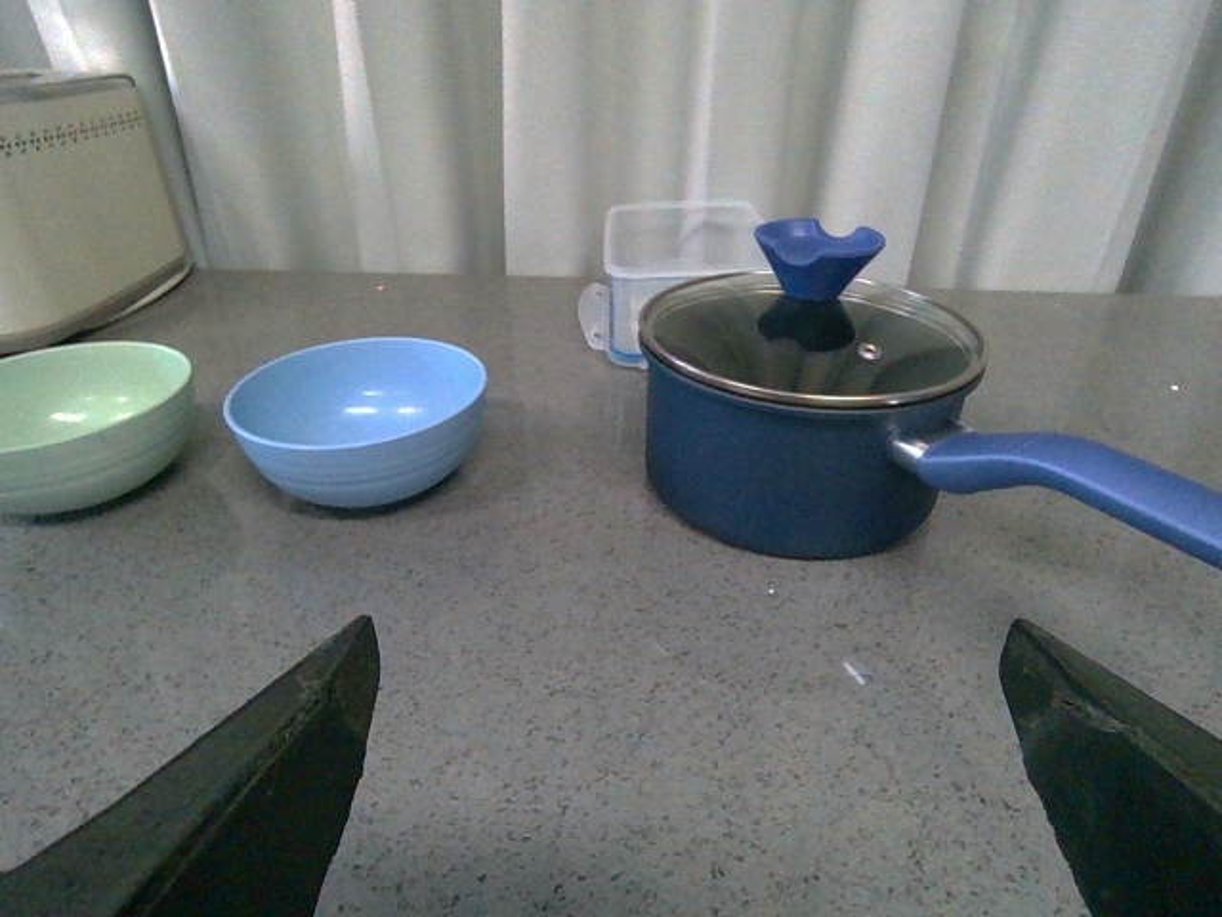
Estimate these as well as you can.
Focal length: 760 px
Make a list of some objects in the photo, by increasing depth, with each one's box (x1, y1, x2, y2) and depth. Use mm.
- blue pot with lid: [640, 220, 1222, 567]; 315 mm
- green bowl: [0, 342, 193, 516]; 452 mm
- blue bowl: [223, 338, 487, 508]; 457 mm
- white curtain: [0, 0, 1222, 294]; 683 mm
- clear plastic container: [579, 201, 769, 367]; 729 mm

